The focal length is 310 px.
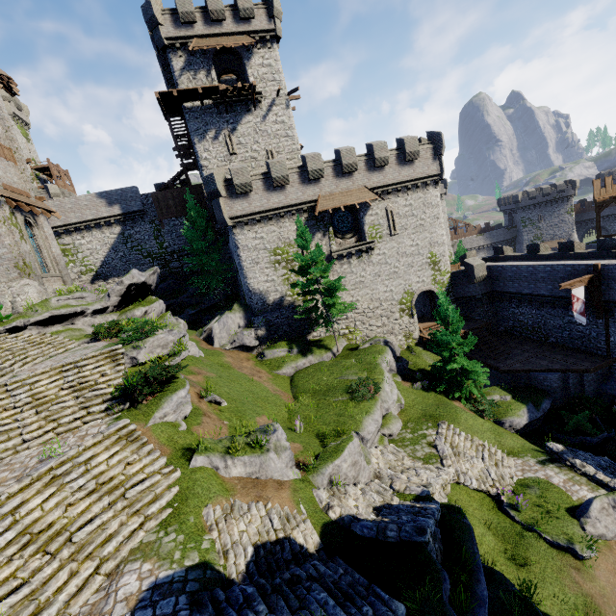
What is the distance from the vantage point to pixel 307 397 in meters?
19.2

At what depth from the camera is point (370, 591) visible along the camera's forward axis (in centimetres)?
718

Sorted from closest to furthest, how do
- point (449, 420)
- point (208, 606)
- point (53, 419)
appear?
point (208, 606)
point (53, 419)
point (449, 420)

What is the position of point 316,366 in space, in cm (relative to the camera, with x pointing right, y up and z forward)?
(60, -425, 2250)

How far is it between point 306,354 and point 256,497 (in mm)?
14514

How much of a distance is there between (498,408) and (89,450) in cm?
2260

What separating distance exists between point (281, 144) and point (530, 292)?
26.3m

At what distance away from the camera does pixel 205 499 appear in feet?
28.5

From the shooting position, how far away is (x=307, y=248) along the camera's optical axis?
2266cm

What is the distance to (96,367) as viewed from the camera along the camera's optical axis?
12875mm

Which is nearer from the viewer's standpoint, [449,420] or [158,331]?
[158,331]

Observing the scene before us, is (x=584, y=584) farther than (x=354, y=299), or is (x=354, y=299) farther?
(x=354, y=299)

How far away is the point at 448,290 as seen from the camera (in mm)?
30547

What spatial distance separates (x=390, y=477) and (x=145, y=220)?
3498cm

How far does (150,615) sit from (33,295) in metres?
19.7

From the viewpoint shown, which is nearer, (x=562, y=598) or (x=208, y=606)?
(x=208, y=606)

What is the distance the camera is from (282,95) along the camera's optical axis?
29391mm

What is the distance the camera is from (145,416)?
11086 millimetres

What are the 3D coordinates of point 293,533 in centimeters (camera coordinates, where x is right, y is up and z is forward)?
(-42, -637, 869)

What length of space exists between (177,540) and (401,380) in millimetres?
18530

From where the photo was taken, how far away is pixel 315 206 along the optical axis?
1016 inches

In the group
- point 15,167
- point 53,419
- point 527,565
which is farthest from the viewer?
point 15,167

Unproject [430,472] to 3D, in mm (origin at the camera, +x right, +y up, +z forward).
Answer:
(5802, -7759, 14562)
